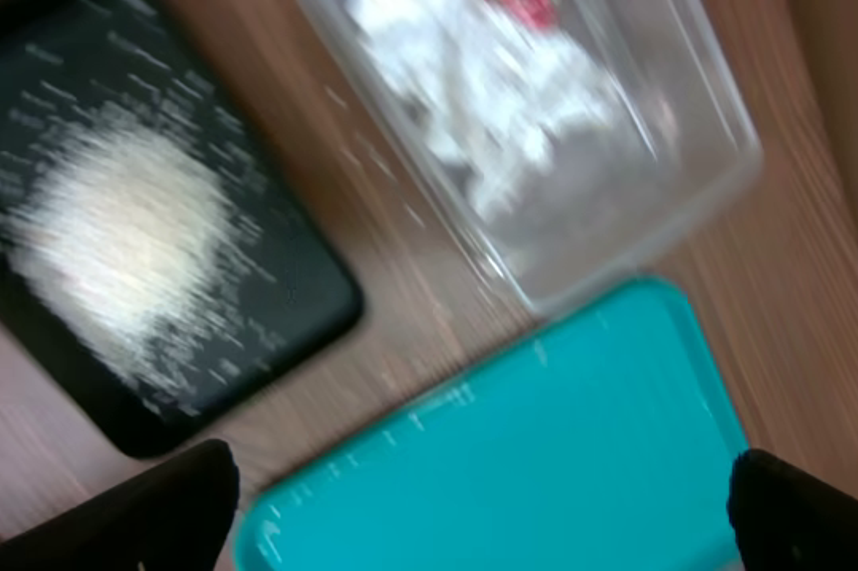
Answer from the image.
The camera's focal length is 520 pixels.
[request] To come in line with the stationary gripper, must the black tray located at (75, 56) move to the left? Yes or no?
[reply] No.
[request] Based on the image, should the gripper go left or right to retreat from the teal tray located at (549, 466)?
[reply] Left.
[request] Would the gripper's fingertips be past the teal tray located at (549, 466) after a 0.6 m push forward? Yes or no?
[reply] Yes.
